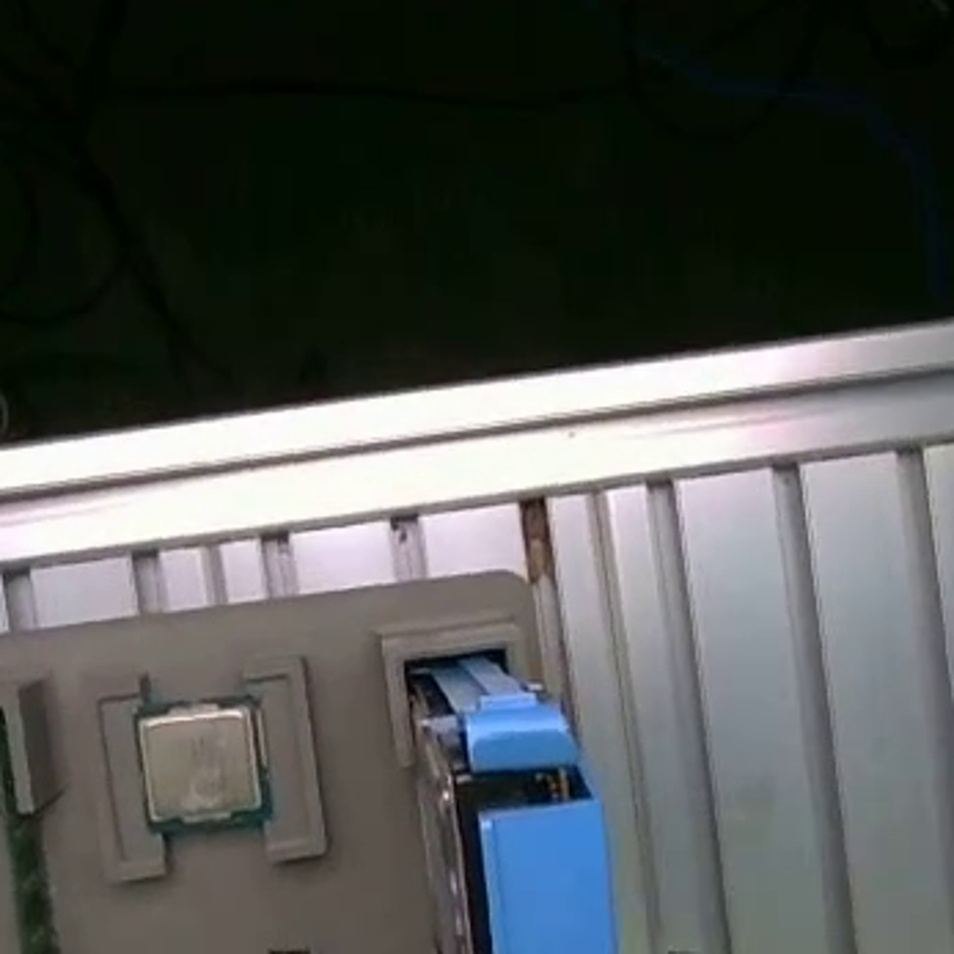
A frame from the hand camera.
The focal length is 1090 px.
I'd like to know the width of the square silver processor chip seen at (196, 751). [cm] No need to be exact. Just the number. 3
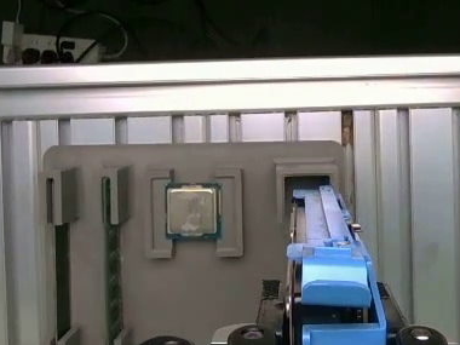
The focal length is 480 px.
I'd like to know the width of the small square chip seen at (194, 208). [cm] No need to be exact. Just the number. 4
